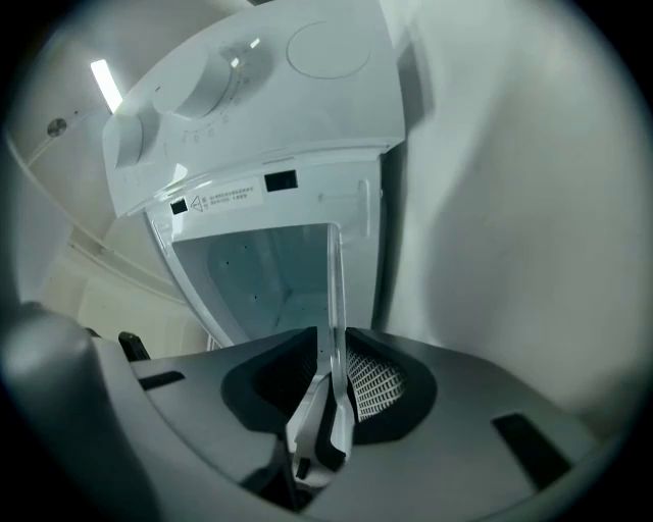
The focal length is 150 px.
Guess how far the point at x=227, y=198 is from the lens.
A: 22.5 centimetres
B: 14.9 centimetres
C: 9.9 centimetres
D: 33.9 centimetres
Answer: C
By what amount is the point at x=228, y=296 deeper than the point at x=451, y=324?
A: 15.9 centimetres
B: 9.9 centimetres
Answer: A
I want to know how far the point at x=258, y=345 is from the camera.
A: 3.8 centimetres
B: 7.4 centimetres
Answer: B
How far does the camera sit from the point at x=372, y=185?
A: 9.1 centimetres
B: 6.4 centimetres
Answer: A
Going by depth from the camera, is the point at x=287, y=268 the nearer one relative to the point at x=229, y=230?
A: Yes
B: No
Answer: B
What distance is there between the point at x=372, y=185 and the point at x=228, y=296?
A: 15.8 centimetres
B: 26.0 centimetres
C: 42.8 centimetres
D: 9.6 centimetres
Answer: B
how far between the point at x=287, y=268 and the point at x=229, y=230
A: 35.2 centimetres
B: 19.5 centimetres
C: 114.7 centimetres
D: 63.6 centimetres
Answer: A
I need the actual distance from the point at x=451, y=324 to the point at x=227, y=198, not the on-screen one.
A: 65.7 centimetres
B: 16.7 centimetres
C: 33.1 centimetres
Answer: B
